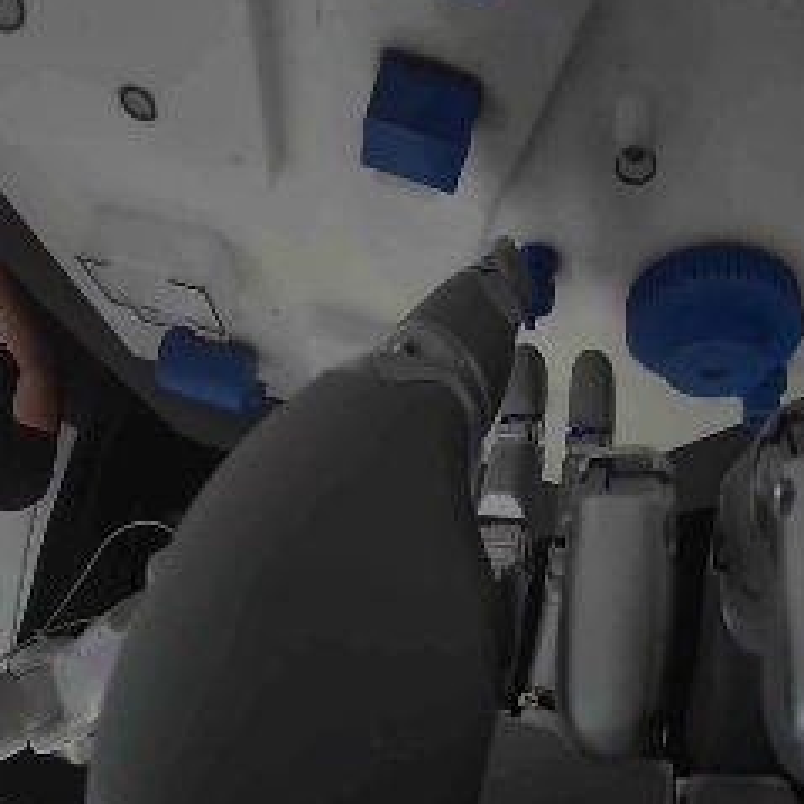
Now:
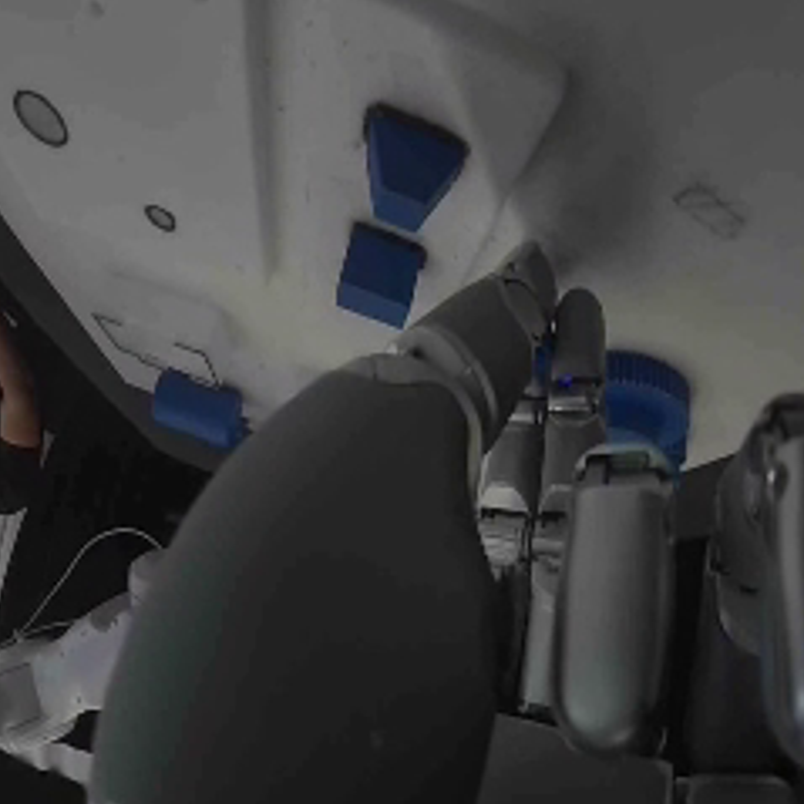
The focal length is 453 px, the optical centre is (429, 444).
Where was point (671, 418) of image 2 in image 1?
[782, 329]
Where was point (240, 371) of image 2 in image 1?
[250, 323]
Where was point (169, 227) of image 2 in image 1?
[149, 114]
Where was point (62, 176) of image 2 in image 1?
[23, 71]
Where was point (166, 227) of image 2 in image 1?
[145, 115]
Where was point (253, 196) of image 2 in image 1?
[248, 35]
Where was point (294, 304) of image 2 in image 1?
[309, 212]
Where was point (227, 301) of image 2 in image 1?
[228, 222]
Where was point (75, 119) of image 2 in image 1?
out of view
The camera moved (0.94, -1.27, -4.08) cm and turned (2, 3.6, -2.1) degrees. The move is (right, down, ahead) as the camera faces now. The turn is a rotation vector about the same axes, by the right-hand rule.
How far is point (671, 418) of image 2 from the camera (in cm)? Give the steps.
Same point in image 1: (782, 329)
Lens distortion: too large to triangulate
Estimated depth ≈ 15.9 cm
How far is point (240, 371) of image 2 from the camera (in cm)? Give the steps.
Same point in image 1: (250, 323)
Lens distortion: too large to triangulate
Estimated depth ≈ 26.9 cm
